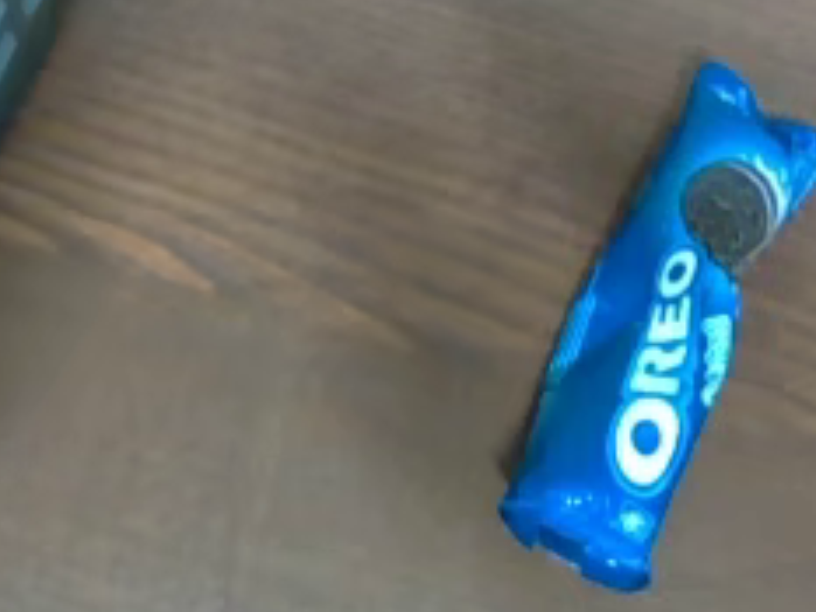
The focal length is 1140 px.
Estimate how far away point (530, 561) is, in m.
0.398
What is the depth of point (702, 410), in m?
0.381
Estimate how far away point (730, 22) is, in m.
0.455
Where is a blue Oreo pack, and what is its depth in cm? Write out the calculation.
Location: (642, 354)
Edge pixels: (584, 290), (731, 356)
Span in the image = sqrt((731 - 584)**2 + (356 - 290)**2) = 161 px
Actual span ~ 5.7 cm
Distance = focal length * actual span / span in the image = 1140 * 5.7 / 161 = 40.4 cm
